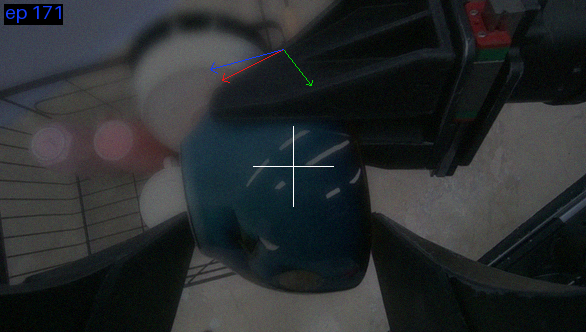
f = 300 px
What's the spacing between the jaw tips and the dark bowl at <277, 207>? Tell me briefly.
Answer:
approx 1.7 inches
